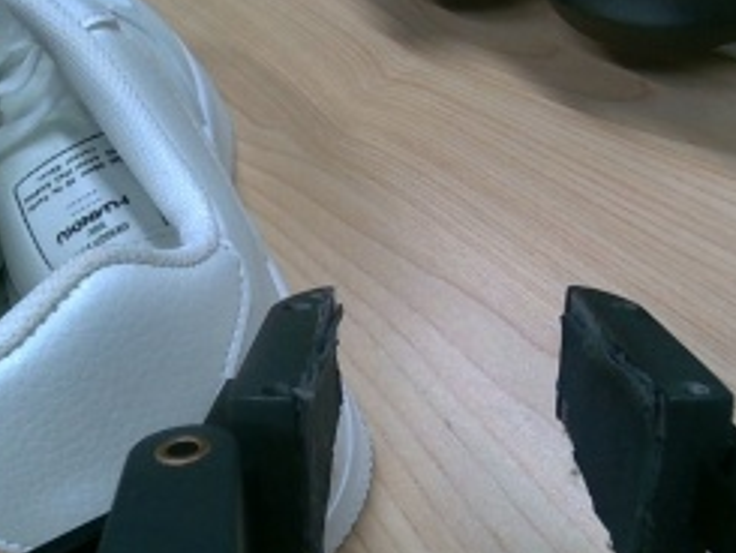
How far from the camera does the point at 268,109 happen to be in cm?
28.0

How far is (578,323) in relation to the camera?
0.092 metres

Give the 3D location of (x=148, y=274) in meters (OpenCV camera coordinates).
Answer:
(-0.034, 0.000, 0.104)

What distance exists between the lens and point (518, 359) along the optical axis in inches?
6.87

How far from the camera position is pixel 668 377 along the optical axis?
0.072 metres

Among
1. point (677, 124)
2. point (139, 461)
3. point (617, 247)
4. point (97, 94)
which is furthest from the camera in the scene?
point (677, 124)

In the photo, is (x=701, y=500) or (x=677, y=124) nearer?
(x=701, y=500)

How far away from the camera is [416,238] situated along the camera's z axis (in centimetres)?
21.2

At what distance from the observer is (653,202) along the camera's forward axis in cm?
19.2

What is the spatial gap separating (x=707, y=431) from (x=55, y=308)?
0.087 metres

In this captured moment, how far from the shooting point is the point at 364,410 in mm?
180

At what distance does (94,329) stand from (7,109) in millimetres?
111

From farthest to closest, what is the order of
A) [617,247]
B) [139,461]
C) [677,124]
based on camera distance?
[677,124], [617,247], [139,461]

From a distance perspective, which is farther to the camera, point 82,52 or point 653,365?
point 82,52

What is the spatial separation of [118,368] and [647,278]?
0.455 ft

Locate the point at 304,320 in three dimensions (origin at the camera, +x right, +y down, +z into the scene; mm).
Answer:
(-8, 6, 86)

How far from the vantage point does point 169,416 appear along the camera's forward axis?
0.094 metres

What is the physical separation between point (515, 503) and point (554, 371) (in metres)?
0.037

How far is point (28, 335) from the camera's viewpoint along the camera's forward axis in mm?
95

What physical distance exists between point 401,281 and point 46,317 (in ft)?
0.399

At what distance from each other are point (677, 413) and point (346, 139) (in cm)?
20.0

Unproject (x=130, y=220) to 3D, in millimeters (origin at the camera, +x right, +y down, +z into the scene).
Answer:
(-56, -13, 157)

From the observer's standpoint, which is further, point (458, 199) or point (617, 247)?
point (458, 199)
